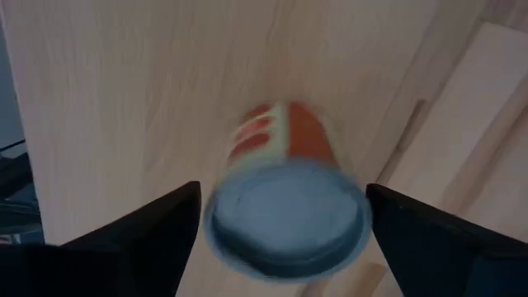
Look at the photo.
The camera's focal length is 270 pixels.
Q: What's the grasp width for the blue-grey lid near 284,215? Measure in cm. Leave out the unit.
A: 6.4
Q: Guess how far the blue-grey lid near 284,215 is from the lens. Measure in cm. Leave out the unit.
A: 10.5
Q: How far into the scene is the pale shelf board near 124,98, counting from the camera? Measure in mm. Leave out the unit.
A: 145
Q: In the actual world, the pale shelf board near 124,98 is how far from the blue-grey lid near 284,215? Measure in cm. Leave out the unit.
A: 10.8
